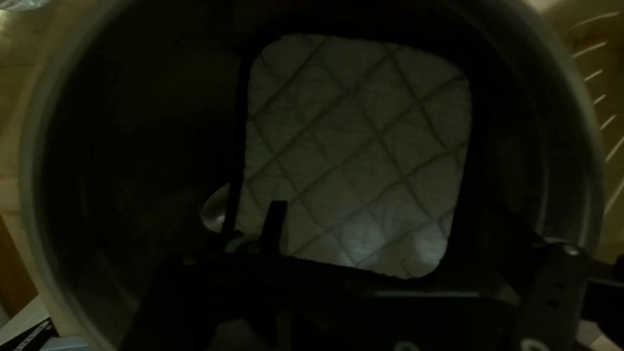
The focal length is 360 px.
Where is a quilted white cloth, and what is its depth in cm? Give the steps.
Position in the image: (358, 150)
Edges: (331, 263), (371, 41)
Apparent size = sqrt((371 - 331)**2 + (263 - 41)**2) = 226 px
Physical size ~ 14.5 cm
Depth = focal length * physical size / apparent size = 360 * 14.5 / 226 = 23.1 cm
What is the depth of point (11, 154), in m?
0.290
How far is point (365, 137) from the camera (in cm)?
21.8
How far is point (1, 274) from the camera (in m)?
1.406
